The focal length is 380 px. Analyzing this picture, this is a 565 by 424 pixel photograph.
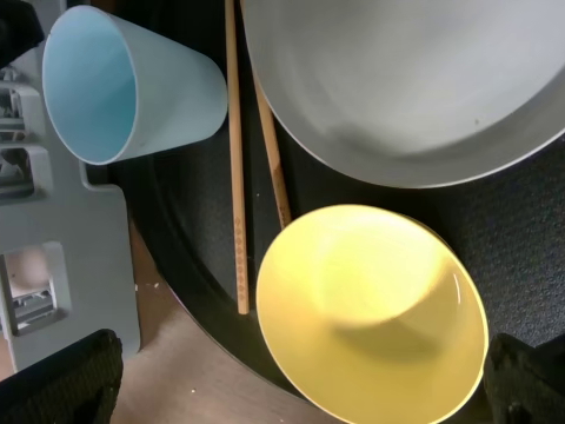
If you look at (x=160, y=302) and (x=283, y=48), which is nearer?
(x=283, y=48)

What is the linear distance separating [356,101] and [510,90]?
0.077 metres

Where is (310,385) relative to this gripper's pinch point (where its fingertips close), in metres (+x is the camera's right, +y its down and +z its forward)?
(0.011, 0.064, 0.120)

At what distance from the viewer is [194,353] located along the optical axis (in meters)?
0.334

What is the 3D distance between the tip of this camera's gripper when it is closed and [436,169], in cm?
13.2

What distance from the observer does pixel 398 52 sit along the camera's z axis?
0.196 m

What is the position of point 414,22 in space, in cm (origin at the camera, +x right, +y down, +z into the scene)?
(6.7, -9.6, 19.0)

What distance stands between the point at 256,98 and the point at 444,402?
0.661ft

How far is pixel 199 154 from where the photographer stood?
0.281m

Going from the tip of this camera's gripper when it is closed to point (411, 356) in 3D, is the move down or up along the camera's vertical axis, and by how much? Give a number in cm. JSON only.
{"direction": "down", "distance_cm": 5.0}

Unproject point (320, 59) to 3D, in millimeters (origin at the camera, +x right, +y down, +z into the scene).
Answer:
(22, -88, 218)

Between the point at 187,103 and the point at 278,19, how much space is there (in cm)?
7.2

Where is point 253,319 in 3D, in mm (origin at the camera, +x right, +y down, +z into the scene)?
(-21, 79, 281)

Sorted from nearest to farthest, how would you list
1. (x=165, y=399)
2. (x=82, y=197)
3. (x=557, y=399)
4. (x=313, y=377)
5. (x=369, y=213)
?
1. (x=557, y=399)
2. (x=369, y=213)
3. (x=313, y=377)
4. (x=82, y=197)
5. (x=165, y=399)

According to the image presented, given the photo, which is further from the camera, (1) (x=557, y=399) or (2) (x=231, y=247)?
(2) (x=231, y=247)

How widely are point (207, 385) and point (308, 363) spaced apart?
0.491 feet

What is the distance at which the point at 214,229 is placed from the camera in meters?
0.288

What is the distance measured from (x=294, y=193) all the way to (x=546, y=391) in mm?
188

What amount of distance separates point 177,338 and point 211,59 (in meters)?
0.234

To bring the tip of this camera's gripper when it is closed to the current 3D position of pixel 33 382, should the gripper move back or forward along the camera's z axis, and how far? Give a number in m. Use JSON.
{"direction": "back", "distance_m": 0.026}

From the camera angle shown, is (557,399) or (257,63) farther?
(257,63)

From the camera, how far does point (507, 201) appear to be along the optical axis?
0.606 ft

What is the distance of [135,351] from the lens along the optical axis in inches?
14.46

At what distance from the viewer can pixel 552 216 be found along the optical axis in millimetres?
175

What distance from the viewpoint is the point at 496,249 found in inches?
7.53

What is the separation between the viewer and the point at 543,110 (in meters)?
0.164

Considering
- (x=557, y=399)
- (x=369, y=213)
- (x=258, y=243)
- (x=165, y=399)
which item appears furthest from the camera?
(x=165, y=399)
